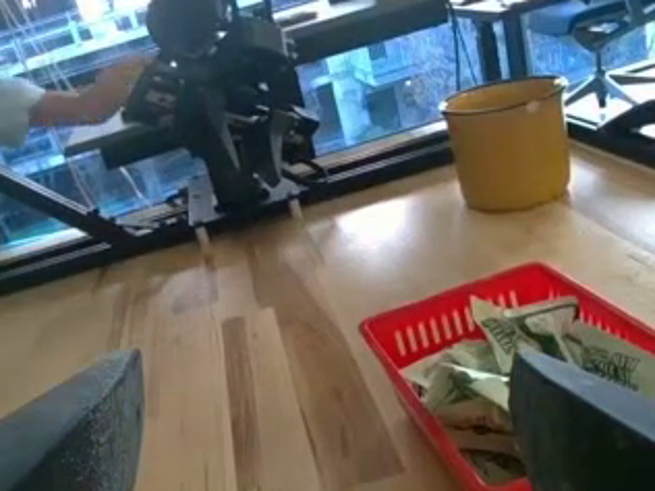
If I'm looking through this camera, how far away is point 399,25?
Approx. 116.6 cm.

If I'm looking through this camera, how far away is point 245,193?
Approx. 73.8 cm.

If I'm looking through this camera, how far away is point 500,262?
Approx. 54.0 cm.

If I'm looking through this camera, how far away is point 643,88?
Approx. 356.6 cm.

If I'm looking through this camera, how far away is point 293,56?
Approx. 62.5 cm.

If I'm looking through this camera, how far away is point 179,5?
Approx. 59.7 cm.

